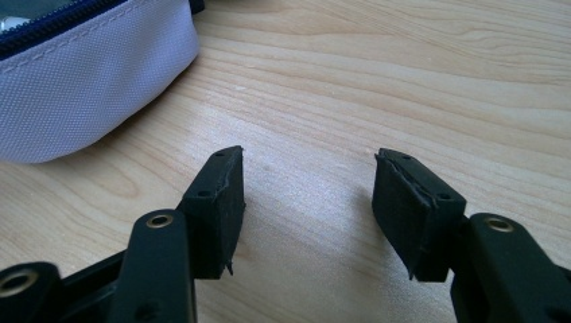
Find the depth of the spot at pixel (484, 168).
About 11.7 cm.
Find the depth of the spot at pixel (408, 167).
About 8.0 cm.
Find the depth of the spot at pixel (408, 124).
About 12.8 cm.
